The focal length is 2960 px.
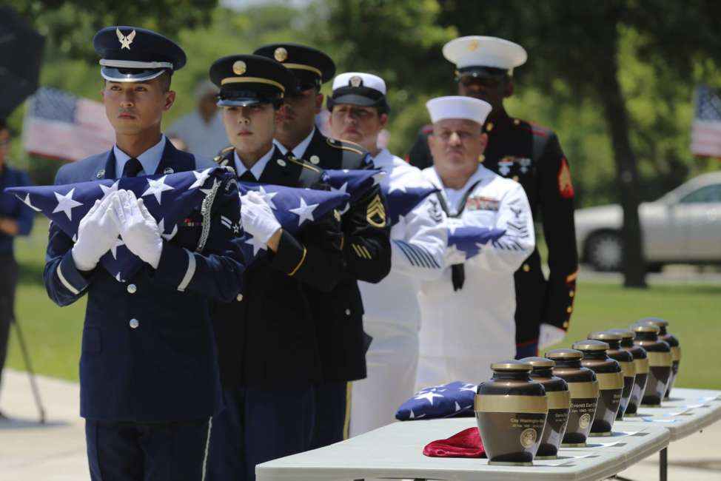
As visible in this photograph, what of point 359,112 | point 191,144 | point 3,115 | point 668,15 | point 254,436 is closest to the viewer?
point 254,436

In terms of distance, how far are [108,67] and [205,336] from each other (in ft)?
2.83

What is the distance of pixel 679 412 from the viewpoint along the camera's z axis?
34.6ft

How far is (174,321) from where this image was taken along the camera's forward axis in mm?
8617

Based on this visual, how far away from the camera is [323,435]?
11.0 m

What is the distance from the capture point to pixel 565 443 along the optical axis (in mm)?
8633

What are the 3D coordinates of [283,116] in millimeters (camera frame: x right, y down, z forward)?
(-287, -465, 11102)

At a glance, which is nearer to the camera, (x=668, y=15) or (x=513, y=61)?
(x=513, y=61)

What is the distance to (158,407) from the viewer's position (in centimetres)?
848

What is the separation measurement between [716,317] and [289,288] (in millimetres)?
24990

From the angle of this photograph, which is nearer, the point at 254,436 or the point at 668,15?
the point at 254,436

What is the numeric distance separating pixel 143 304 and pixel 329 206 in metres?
1.85

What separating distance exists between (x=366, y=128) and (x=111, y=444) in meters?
4.76

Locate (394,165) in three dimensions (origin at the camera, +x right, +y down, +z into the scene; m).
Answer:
(0.15, -0.33, 12.97)

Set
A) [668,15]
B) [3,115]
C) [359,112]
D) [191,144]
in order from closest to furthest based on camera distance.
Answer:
[359,112]
[3,115]
[191,144]
[668,15]

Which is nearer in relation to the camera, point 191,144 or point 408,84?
point 191,144

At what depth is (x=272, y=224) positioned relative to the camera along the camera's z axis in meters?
9.86

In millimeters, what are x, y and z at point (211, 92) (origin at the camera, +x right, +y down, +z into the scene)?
(-1601, -1585, 31797)

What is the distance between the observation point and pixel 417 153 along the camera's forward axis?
14.7 meters

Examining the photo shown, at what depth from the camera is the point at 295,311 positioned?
10.5m

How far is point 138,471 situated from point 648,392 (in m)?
2.79

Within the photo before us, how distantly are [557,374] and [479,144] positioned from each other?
5015 mm

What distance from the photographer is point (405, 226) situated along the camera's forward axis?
12766mm
